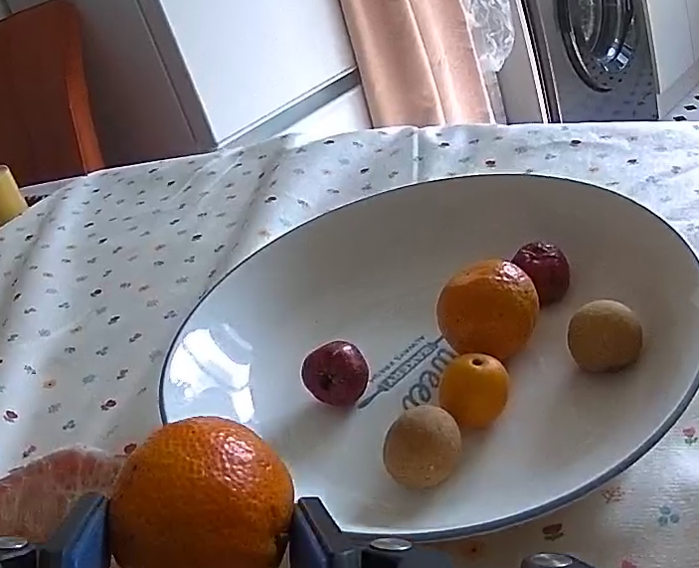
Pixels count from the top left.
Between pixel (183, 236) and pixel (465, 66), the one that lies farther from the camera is pixel (465, 66).
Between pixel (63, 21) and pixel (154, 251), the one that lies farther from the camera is pixel (63, 21).
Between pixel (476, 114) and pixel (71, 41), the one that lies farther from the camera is pixel (476, 114).
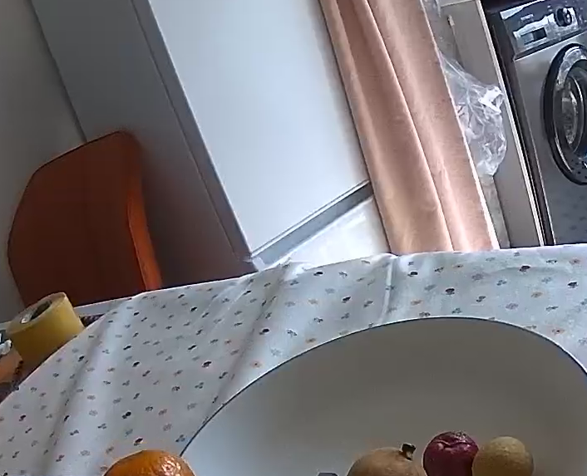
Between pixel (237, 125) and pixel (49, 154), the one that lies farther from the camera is pixel (49, 154).
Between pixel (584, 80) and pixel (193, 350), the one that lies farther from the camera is pixel (584, 80).
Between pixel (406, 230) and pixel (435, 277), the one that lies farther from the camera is pixel (406, 230).
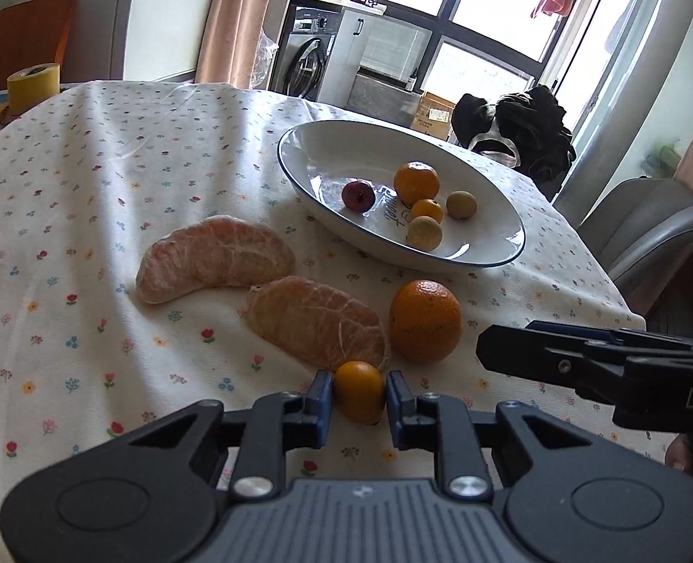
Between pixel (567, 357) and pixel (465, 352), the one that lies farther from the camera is pixel (465, 352).
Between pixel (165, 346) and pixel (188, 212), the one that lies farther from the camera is pixel (188, 212).
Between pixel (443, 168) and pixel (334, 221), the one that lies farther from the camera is pixel (443, 168).
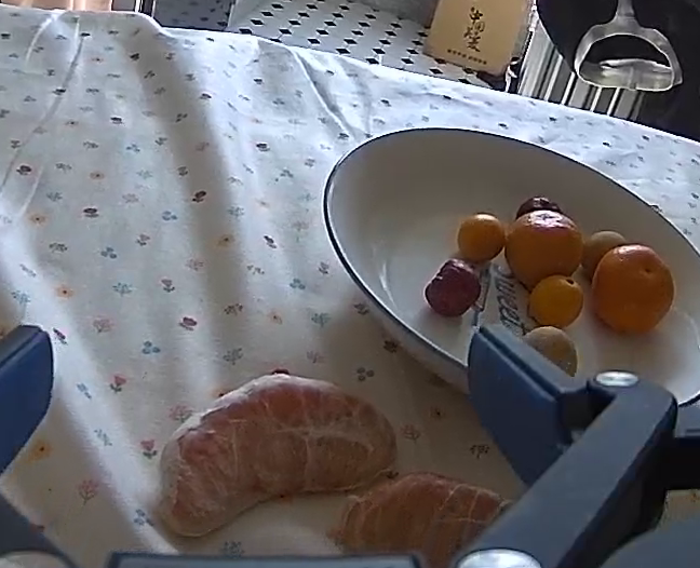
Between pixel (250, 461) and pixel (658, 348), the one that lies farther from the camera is pixel (658, 348).
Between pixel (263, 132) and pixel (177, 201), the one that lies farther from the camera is pixel (263, 132).
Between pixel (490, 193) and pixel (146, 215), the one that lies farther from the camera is pixel (490, 193).
